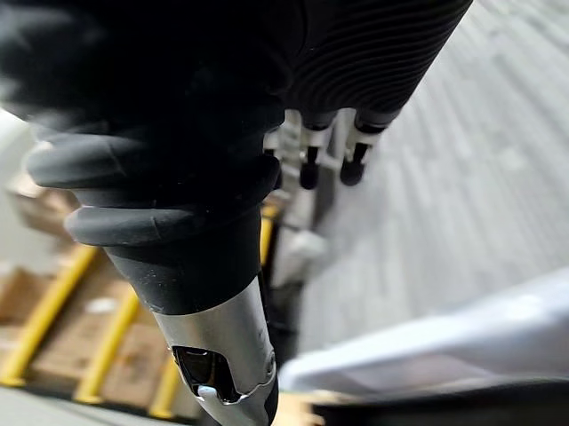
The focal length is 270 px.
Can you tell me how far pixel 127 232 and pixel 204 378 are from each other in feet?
0.154

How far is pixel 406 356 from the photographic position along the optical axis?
0.653 feet

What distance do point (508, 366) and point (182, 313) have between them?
0.556ft

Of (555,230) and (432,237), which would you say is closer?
(555,230)

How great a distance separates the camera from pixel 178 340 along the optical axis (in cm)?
6.9

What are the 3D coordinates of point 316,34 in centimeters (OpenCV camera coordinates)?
(0.9, -4.5, 6.5)

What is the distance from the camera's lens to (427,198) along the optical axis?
94.7 cm

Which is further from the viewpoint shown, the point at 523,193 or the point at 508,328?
the point at 523,193

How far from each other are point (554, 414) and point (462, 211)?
2.682ft

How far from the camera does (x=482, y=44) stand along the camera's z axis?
3.053 feet

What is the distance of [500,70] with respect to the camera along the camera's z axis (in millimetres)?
833

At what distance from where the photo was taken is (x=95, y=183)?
49 mm

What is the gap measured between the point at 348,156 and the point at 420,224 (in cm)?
89.7

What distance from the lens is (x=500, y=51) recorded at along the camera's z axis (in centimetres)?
85.2

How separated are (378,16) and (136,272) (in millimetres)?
84

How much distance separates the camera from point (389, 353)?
21.5 cm

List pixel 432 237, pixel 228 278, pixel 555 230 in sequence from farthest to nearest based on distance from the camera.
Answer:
pixel 432 237
pixel 555 230
pixel 228 278

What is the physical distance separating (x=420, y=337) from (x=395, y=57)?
19.0 centimetres

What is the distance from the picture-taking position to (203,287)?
63mm

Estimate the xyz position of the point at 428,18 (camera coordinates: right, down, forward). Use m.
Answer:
(0.039, -0.053, 0.069)

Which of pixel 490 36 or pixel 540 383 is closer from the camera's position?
pixel 540 383

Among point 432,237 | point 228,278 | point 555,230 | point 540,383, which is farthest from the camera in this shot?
point 432,237

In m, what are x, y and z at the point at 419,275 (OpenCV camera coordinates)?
(0.459, 0.172, 0.874)
